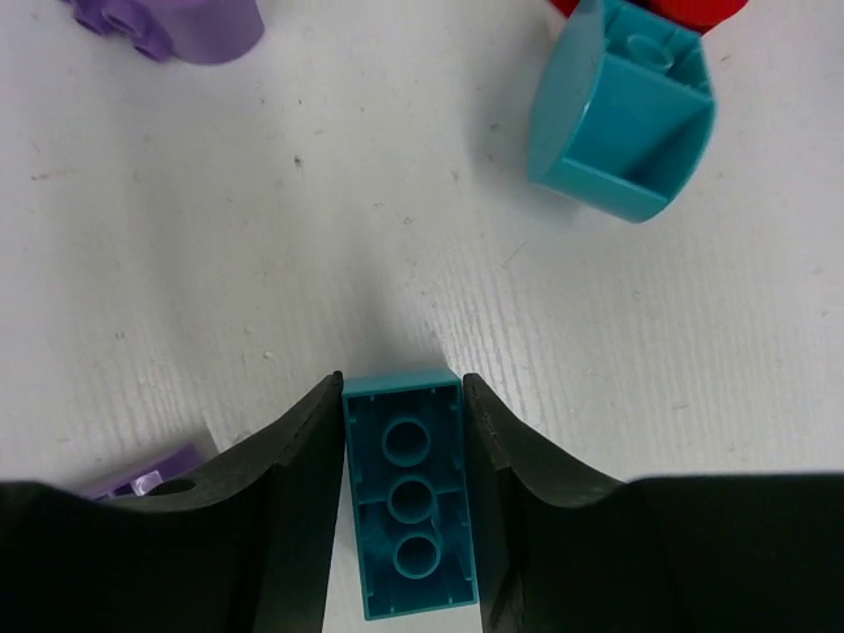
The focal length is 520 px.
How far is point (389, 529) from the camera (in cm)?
14.0
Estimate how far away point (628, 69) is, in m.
0.118
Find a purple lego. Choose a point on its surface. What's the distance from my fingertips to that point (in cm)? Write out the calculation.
Where the fingertips would meet: pixel (406, 387), depth ≈ 14.9 cm
Purple lego: pixel (201, 32), depth ≈ 13.4 cm
Forward = object depth - fingertip depth = 13.4 - 14.9 = -1.5 cm
Right of the fingertips ≈ -5.3 cm
Down from the fingertips ≈ -9.4 cm
Total distance = √(forward² + right² + down²) = √((-1.5)² + (-5.3)² + (-9.4)²) = 10.9 cm
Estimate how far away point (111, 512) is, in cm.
4.1
